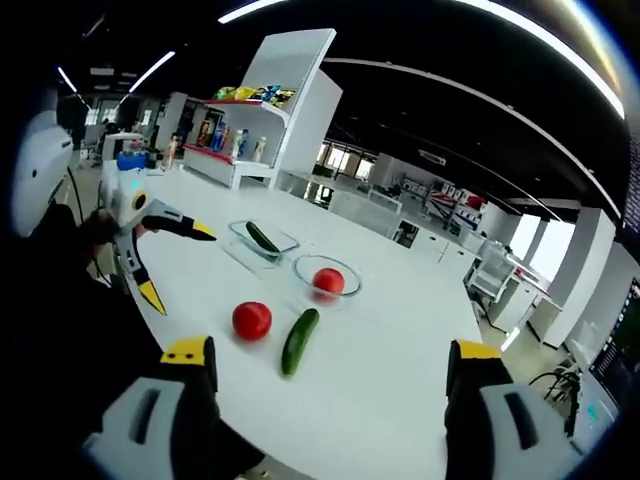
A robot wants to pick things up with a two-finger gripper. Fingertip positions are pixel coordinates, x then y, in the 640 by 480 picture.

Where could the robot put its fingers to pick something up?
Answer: [[283, 333], [311, 346]]

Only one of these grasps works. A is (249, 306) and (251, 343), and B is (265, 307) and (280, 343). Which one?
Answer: A

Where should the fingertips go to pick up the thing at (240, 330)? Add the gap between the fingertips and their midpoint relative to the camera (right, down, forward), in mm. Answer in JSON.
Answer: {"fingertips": [[228, 317], [275, 325]], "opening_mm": 80, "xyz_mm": [-135, 134, 312]}

